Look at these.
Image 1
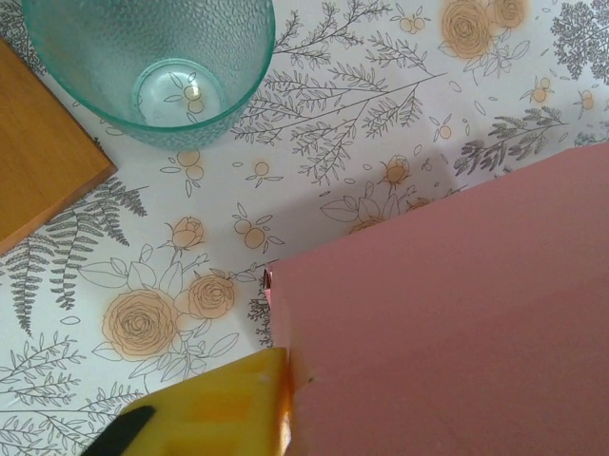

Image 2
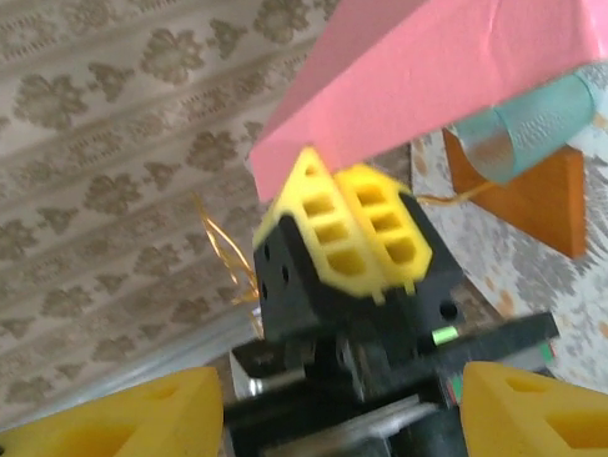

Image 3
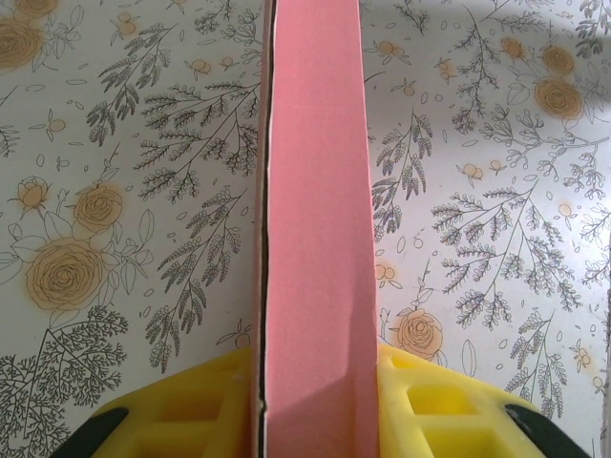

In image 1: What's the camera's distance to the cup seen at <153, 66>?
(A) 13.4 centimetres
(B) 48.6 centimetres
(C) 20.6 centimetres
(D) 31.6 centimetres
C

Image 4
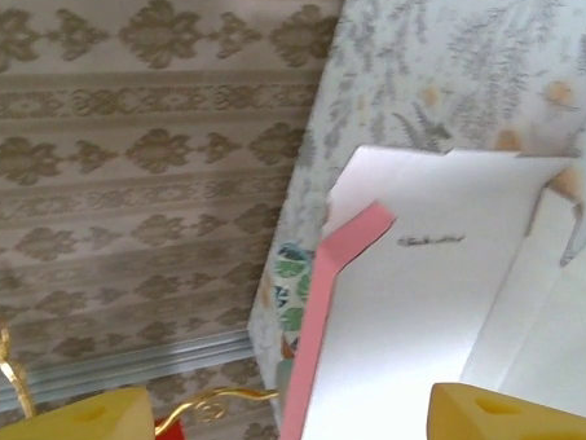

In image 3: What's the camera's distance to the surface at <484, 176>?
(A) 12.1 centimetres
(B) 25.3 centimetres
B

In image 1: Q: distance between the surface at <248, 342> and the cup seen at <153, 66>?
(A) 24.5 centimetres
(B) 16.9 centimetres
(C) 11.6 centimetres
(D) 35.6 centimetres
B

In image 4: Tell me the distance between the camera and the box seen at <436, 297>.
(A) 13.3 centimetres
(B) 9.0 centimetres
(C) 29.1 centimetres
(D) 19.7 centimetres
C

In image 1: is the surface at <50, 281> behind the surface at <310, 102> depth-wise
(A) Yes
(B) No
B

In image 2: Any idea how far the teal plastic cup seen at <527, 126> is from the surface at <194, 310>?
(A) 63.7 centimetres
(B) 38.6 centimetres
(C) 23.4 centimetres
A

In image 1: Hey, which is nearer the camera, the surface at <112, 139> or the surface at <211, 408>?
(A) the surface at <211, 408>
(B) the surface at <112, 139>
A

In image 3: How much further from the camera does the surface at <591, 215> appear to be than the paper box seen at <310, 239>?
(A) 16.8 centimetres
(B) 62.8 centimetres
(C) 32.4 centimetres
A

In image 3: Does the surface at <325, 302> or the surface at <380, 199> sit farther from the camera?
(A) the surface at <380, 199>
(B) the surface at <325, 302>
A

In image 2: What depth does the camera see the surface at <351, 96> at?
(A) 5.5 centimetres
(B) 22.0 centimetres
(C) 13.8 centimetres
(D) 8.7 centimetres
C

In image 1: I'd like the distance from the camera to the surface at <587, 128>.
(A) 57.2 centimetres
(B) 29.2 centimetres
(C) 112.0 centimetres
B

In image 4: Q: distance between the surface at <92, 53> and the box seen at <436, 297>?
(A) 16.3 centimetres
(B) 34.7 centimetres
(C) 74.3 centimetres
B

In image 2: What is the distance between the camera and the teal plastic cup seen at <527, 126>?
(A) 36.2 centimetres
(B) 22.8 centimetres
A

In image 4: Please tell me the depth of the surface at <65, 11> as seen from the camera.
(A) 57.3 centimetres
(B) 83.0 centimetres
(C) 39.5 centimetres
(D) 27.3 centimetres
C

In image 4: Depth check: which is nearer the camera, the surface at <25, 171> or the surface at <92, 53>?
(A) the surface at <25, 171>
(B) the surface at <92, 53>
B

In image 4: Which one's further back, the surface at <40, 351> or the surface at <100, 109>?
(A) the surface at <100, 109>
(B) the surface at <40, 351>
B

